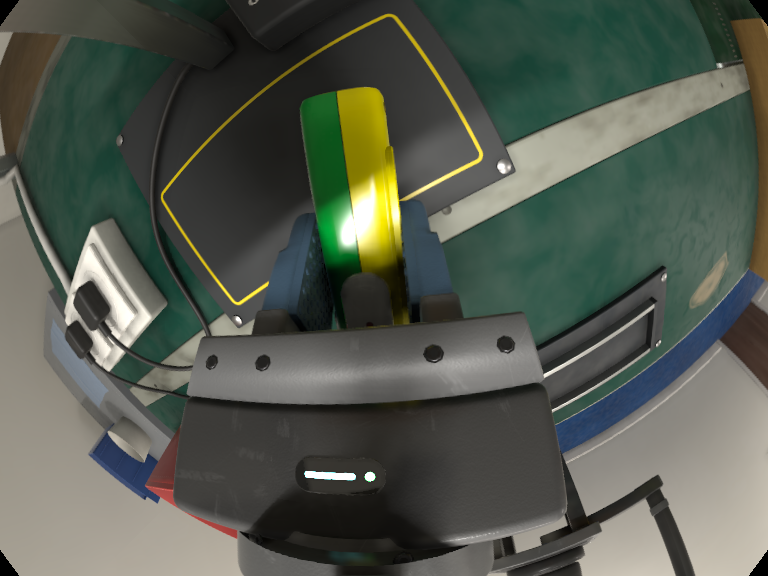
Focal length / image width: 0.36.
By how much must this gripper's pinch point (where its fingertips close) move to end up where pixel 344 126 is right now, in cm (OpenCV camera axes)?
(-0.5, -3.4, -4.1)

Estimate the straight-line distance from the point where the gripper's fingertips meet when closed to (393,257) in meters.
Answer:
0.03

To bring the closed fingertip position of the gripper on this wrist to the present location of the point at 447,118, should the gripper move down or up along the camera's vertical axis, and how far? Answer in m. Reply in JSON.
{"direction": "up", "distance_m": 0.080}

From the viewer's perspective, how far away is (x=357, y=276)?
110 mm

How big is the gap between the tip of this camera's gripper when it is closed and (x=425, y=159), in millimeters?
72

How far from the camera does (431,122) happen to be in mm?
148

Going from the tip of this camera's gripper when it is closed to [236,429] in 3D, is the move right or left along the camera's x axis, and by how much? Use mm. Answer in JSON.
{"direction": "left", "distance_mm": 26}

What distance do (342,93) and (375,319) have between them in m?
0.09

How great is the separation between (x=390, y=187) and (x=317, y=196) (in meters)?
0.03

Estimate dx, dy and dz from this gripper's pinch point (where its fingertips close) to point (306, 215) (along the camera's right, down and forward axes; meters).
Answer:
(-0.024, -0.007, -0.016)

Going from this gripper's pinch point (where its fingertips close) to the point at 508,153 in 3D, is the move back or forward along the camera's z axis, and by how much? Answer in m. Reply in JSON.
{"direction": "forward", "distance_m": 0.025}

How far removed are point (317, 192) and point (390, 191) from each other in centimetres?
2.7

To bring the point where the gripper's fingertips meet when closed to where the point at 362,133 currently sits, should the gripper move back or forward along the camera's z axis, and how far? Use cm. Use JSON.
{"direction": "back", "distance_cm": 4.0}

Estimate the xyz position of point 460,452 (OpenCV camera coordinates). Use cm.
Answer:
(1.5, 3.3, 4.8)

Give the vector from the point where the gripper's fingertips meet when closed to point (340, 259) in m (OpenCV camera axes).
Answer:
(-0.008, 0.012, -0.020)

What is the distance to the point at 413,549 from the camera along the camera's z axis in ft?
0.12

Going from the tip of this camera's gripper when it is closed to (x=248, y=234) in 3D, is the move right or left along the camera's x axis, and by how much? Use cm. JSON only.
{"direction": "left", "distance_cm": 8.7}

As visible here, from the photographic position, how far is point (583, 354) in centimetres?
21.4

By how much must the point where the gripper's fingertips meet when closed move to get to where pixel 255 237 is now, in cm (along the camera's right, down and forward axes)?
(-8.2, -1.2, 5.4)

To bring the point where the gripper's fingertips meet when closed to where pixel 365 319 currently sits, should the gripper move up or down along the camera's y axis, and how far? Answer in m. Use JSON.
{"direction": "down", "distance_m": 0.037}
